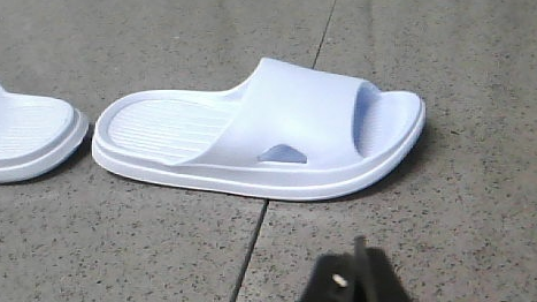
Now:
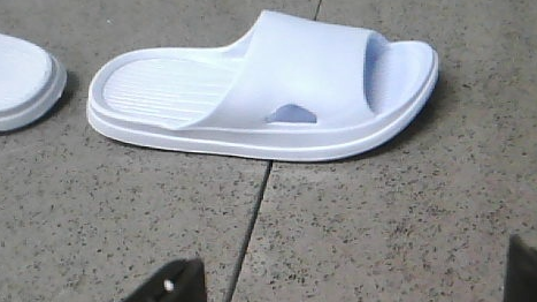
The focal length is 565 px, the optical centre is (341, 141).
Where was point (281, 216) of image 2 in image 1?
[276, 250]
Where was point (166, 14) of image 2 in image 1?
[170, 62]
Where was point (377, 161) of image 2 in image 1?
[369, 201]
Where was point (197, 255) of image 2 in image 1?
[193, 287]
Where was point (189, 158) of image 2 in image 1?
[188, 195]
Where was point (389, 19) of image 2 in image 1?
[382, 70]
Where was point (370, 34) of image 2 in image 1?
[362, 82]
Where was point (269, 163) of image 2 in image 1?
[266, 201]
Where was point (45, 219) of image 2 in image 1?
[47, 252]
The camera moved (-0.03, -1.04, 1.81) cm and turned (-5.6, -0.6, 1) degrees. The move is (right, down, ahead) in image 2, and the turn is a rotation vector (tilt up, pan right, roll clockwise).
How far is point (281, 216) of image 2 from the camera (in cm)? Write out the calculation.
In image 1: (276, 250)
Lens distortion: small
With the camera's turn undone = (276, 250) rotated by (5.6, 0.6, -1) degrees = (284, 195)
Disparity in y = 195 - 216 = -21 px
Pixels from centre = 195 - 141 = 54 px
Depth = (focal length × move down - pixels from centre × move ahead) / disparity = (565 × (-1.04) - 54 × 1.81) / (-21) = (-587.6 - 97.74) / (-21) = -685.34 / (-21) = 32.6 cm
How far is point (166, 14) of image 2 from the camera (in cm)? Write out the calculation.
In image 1: (170, 62)
Lens distortion: small
With the camera's turn undone = (170, 62) rotated by (5.6, 0.6, -1) degrees = (171, 8)
Disparity in y = 8 - 14 = -6 px, too small to triangulate
Depth ≈ 51.0 cm
